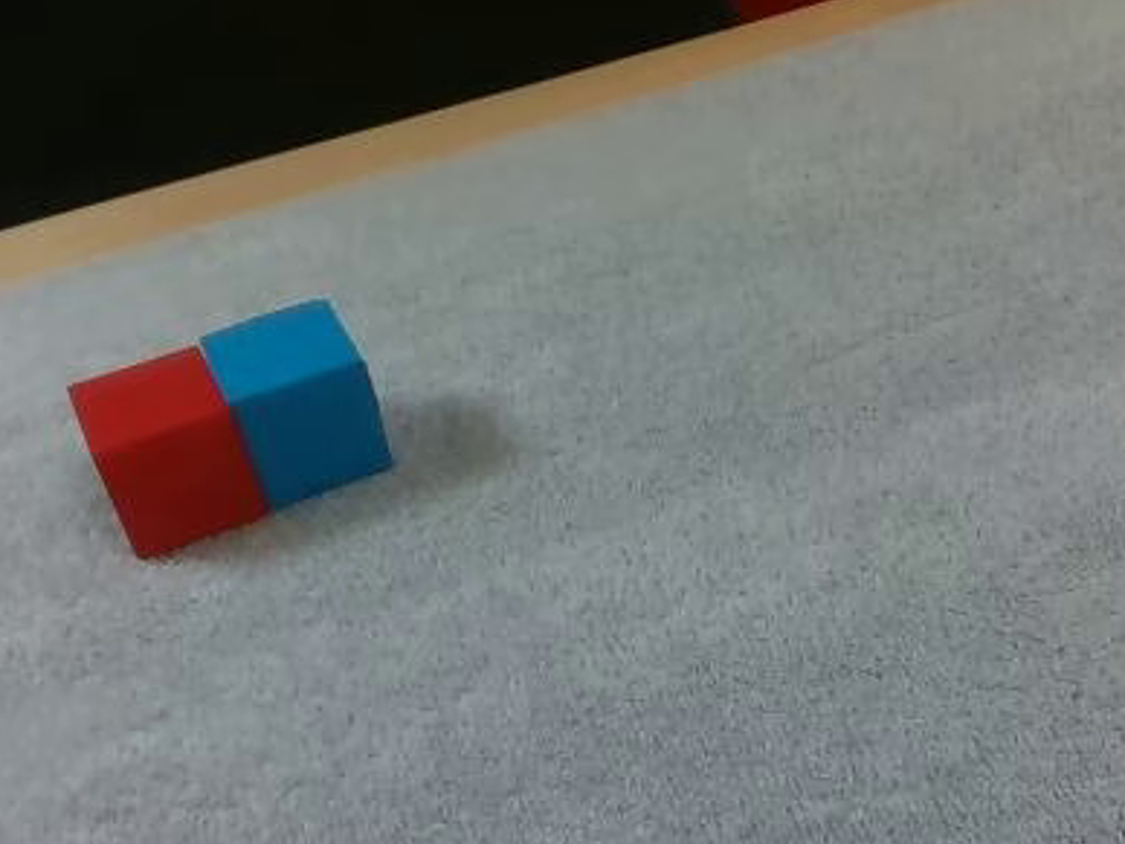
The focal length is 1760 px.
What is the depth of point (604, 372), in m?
0.54
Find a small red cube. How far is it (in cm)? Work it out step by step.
Pixel: (163, 436)
Edge pixels: (137, 367), (200, 536)
Span in the image = √((200 - 137)² + (536 - 367)²) = 180 px
Physical span ≈ 4.9 cm
Depth = focal length · physical span / span in the image = 1760 · 4.9 / 180 = 47.9 cm
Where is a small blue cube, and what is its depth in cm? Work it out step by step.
Pixel: (291, 378)
Edge pixels: (268, 315), (332, 486)
Span in the image = √((332 - 268)² + (486 - 315)²) = 183 px
Physical span ≈ 5.2 cm
Depth = focal length · physical span / span in the image = 1760 · 5.2 / 183 = 50.0 cm
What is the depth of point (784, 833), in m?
0.40
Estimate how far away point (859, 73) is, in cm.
67.1
